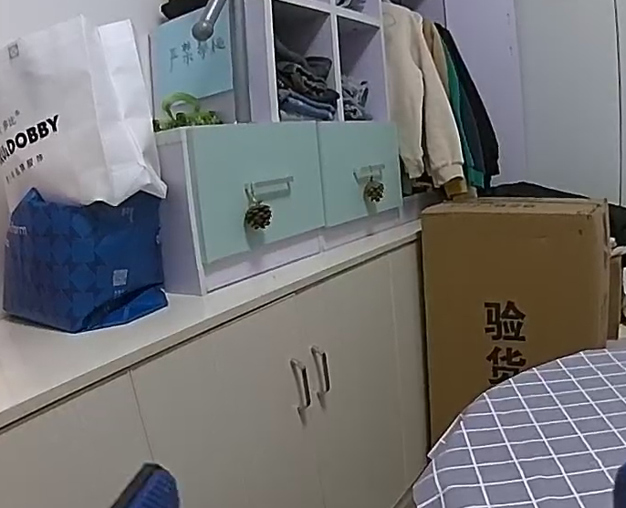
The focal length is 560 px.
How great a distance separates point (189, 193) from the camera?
94.7 centimetres

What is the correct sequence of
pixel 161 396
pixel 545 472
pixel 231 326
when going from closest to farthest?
pixel 545 472
pixel 161 396
pixel 231 326

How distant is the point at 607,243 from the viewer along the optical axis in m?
1.368

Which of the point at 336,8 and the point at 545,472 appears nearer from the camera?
the point at 545,472

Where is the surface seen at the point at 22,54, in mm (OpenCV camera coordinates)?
(-488, -337, 806)

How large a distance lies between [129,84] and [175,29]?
428 mm

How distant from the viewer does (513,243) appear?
126.3cm

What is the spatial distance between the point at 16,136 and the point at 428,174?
110.5 cm

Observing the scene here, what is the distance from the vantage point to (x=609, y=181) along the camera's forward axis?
5.605 ft

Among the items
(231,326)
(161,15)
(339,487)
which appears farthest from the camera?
(161,15)

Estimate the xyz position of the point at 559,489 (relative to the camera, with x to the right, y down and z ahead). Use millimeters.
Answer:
(206, 198, 414)

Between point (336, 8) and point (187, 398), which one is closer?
point (187, 398)

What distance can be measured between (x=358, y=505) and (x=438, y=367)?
0.431 meters

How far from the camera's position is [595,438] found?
0.482 meters

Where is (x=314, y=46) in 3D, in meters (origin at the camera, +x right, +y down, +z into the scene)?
(-0.007, -0.505, 1.313)

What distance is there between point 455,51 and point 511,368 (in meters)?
1.019

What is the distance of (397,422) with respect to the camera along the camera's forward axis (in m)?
1.360

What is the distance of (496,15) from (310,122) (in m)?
0.993

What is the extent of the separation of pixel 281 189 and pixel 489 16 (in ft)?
3.763

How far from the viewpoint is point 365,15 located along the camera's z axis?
1421 mm

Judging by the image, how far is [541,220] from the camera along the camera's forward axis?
1.218 meters

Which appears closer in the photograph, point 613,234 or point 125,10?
point 125,10

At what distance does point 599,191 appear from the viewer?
173.3cm
